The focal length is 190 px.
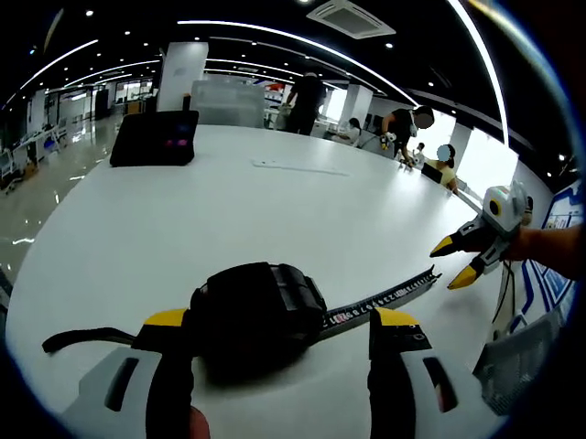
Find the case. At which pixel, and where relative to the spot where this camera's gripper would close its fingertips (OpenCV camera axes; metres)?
(258, 310), offset (-0.017, -0.017, -0.031)

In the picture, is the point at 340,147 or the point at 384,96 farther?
the point at 384,96

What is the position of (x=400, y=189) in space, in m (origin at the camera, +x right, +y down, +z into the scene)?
(0.453, -0.131, 0.680)

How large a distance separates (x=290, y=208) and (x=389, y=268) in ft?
0.641

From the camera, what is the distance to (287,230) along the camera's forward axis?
28.8cm

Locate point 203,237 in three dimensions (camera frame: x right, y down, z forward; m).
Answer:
(-0.110, 0.020, 0.236)

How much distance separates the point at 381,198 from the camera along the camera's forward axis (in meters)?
0.510

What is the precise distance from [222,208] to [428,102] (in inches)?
262.47

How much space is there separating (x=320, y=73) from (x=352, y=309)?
732.2cm

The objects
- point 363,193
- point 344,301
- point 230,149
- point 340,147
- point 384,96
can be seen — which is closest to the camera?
point 344,301

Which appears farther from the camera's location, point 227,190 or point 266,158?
point 266,158

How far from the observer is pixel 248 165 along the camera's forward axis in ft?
1.557

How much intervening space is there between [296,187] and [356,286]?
0.866 feet

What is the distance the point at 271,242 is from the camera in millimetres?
257

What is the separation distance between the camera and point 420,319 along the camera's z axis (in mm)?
187

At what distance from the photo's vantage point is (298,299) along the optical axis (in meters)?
0.093

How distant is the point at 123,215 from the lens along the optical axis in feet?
0.731

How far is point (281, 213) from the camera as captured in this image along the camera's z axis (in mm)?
323
